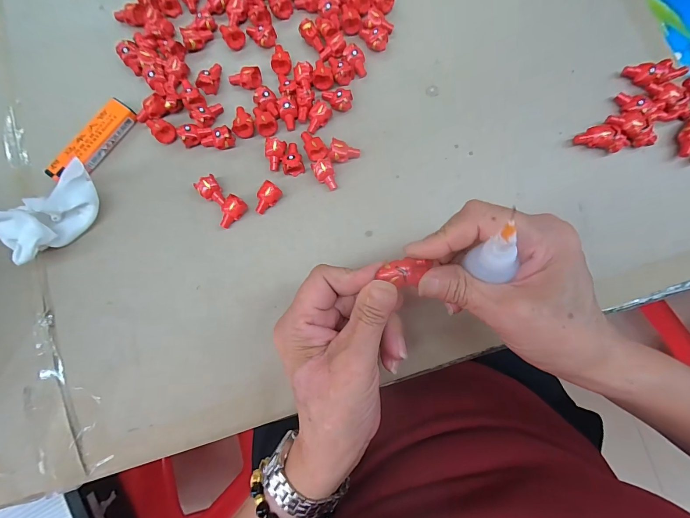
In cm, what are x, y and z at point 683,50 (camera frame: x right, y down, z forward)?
(29.2, -18.0, 28.3)

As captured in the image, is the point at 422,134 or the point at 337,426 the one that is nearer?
the point at 337,426

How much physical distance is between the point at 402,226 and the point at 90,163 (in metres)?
0.255

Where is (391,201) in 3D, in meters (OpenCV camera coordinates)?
(0.038, -0.047, 0.268)

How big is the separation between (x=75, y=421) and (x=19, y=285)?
0.369ft

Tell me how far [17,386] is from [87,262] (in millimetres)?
101

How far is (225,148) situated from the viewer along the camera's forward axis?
0.882 feet

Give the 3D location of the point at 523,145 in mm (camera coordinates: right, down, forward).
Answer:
(147, -94, 271)

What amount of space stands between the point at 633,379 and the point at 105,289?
0.348m

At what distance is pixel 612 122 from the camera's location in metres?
0.264

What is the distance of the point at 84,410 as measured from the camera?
0.247m

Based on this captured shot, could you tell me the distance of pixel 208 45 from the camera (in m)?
0.289

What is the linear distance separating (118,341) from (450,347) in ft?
0.845

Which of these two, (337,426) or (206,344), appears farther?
(206,344)

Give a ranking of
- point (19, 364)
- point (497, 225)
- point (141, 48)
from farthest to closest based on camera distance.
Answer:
1. point (141, 48)
2. point (19, 364)
3. point (497, 225)

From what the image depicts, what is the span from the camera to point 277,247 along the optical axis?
0.865 ft

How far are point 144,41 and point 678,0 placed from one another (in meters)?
0.468

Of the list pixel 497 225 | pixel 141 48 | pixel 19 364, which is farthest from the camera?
pixel 141 48

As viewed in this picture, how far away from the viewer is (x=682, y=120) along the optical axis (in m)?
0.270

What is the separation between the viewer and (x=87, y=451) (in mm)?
247

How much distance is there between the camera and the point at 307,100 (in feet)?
0.870

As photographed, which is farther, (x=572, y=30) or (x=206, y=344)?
(x=572, y=30)

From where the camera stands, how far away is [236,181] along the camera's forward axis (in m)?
0.270
